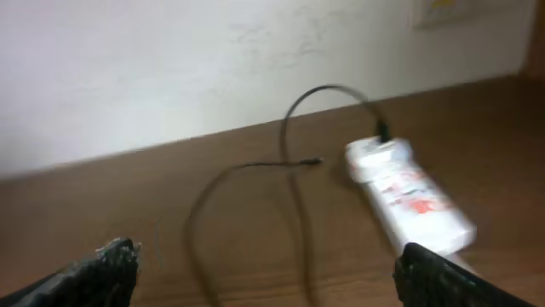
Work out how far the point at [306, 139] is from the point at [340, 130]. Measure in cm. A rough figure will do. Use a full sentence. The actual distance between the point at [306, 139] and the point at [340, 130] is close to 7 cm.
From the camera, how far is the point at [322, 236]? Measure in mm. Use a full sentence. From the viewpoint of this photo, the point at [322, 236] is 315 mm away.
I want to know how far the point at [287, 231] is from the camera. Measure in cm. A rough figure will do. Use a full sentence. The estimated depth of the point at [287, 231] from the camera is 33 cm.
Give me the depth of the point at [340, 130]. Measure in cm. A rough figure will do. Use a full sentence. In this image, the depth of the point at [340, 130] is roughly 53 cm.
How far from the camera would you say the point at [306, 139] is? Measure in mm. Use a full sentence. The distance between the lens and the point at [306, 139] is 524 mm.
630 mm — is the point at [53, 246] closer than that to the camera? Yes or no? yes
